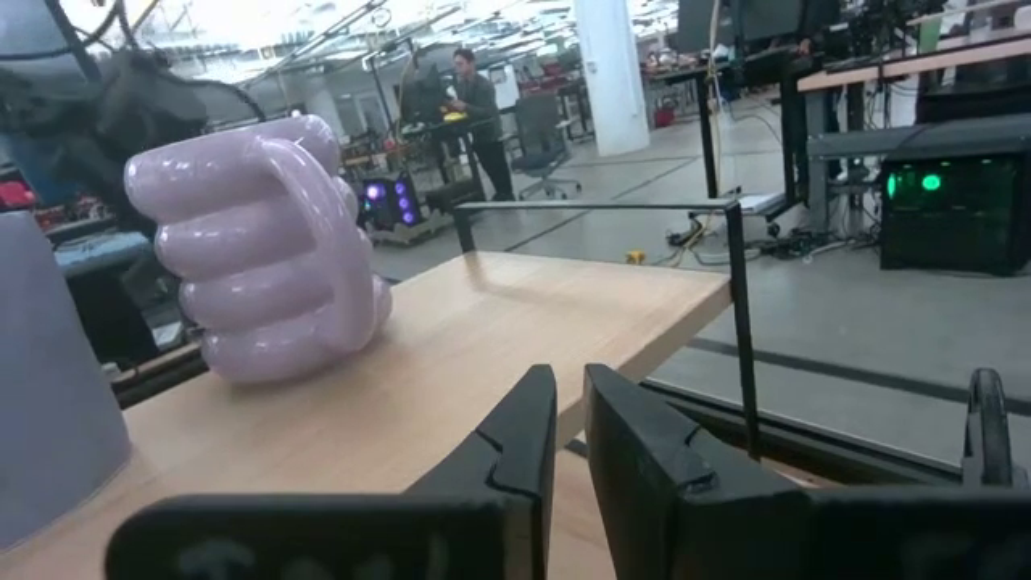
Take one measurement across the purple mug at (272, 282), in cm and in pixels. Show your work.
Real size ≈ 10.3 cm
Endpoints: (219, 132), (306, 375)
Apparent size = sqrt((306 - 219)^2 + (375 - 132)^2) = 258 px
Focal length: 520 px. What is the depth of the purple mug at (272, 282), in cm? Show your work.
Distance from the camera = focal length * real size / apparent size = 520 * 10.3 / 258 = 20.8 cm
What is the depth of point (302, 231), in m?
0.21
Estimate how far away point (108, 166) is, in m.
0.47
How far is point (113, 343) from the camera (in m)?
0.90
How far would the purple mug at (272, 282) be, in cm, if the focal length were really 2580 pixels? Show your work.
Distance from the camera = focal length * real size / apparent size = 2580 * 10.3 / 258 = 103.0 cm
